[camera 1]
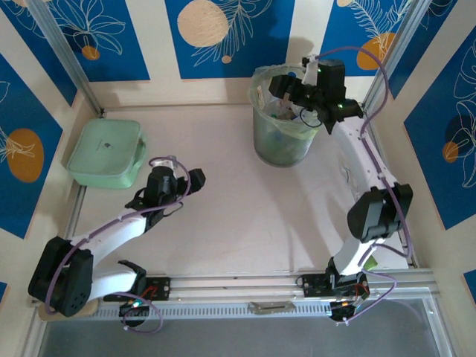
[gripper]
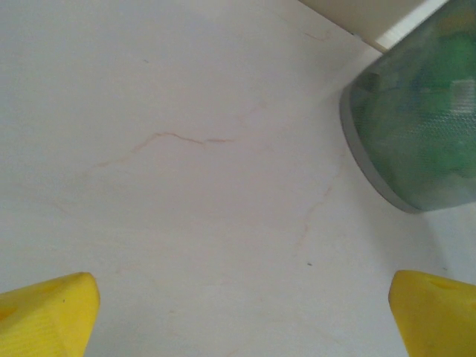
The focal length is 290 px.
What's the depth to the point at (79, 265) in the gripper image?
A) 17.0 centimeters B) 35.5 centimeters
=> A) 17.0 centimeters
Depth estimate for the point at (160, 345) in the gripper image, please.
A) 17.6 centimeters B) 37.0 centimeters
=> A) 17.6 centimeters
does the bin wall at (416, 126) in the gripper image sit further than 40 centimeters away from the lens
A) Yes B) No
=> B) No
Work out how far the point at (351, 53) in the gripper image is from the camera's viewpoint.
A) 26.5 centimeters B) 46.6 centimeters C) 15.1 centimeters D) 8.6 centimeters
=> B) 46.6 centimeters
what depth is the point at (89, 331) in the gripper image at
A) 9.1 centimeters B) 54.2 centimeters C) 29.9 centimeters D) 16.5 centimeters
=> A) 9.1 centimeters
